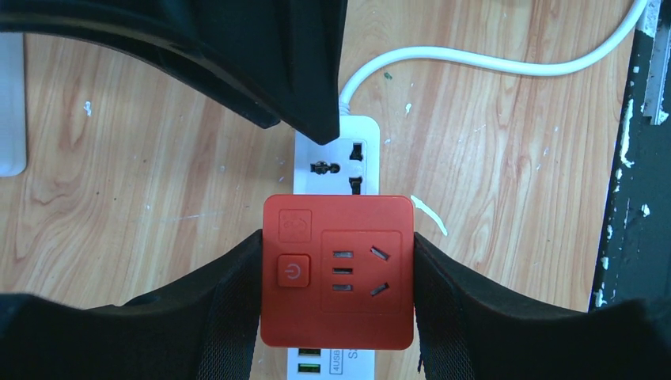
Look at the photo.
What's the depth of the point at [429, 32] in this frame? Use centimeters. Around 22.9 cm.
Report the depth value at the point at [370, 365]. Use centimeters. Roughly 18.9 cm from the viewpoint.
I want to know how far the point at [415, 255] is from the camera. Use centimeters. The depth is 13.2 cm.
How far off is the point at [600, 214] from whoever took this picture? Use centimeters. I'd estimate 21.8 cm.
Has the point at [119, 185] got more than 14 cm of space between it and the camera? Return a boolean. true
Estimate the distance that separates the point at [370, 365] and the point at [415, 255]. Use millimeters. Best guess: 92 mm.
